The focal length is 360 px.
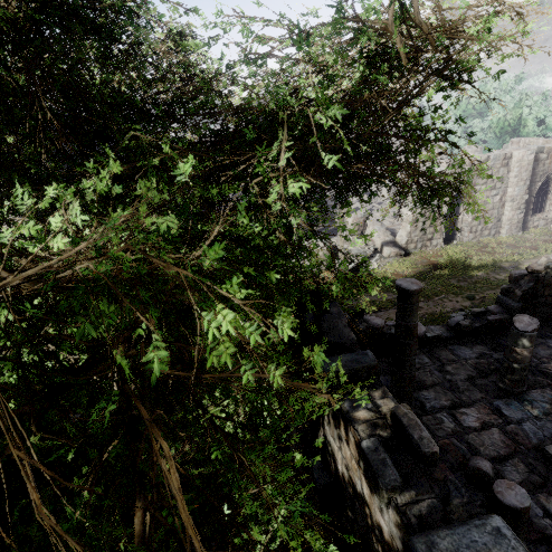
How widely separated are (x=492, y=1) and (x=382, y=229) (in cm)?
2478

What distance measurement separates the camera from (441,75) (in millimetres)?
2862

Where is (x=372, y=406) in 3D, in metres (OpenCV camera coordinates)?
(1.20, 1.64, 4.75)

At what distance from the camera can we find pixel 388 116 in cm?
291

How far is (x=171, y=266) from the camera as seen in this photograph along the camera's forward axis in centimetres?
122

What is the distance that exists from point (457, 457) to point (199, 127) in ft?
31.0

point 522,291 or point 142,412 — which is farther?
point 522,291

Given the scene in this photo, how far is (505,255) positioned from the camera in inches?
939

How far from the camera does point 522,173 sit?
24.8 metres

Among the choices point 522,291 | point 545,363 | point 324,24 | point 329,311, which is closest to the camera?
point 324,24

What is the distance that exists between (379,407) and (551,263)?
11.5 m

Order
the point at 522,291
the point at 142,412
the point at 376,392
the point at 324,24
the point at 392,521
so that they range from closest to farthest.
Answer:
the point at 142,412 < the point at 324,24 < the point at 392,521 < the point at 376,392 < the point at 522,291

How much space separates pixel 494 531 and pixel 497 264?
22.8 metres

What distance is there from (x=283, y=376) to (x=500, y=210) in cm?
2941

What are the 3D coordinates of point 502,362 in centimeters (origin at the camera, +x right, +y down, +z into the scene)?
(645, 245, 1097)

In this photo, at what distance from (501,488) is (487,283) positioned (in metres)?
16.0

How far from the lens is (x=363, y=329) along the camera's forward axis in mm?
12165

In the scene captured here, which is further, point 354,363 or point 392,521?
point 354,363

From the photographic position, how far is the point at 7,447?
1320 mm

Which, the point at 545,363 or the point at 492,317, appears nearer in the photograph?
the point at 545,363

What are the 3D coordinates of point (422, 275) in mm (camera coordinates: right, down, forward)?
(8747, -110, 22342)

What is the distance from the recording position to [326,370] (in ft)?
16.7

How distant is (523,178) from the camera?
25.0m
